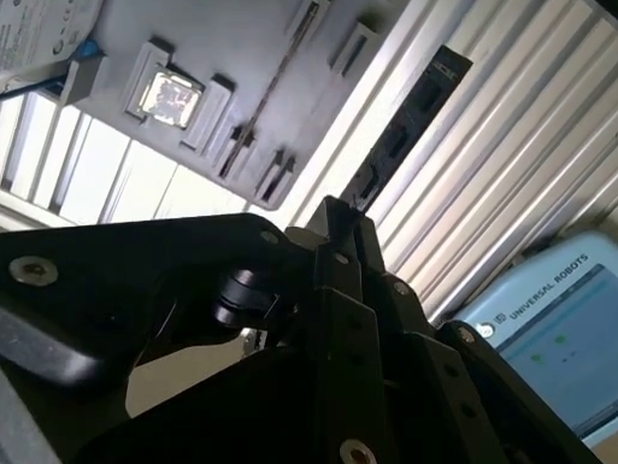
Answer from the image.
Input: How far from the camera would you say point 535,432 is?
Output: It's 8.7 centimetres away.
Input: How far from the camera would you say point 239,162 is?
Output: It's 34.5 centimetres away.
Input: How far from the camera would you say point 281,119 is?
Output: It's 35.1 centimetres away.
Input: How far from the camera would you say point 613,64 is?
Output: It's 33.2 centimetres away.
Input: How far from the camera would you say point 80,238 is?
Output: It's 8.5 centimetres away.
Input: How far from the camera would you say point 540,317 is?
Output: It's 40.3 centimetres away.
